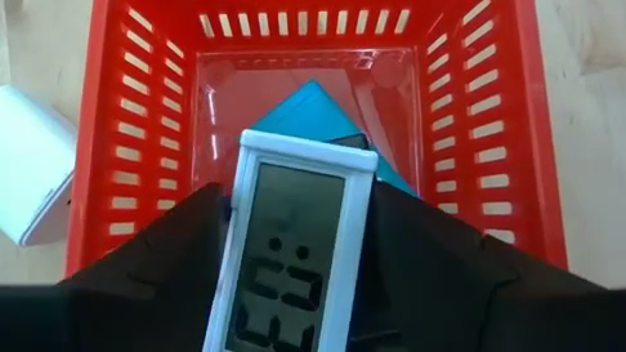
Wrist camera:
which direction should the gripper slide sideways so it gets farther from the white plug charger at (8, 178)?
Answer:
right
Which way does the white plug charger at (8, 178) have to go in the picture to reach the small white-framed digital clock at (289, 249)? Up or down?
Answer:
down
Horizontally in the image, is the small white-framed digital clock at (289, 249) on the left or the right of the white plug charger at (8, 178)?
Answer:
right
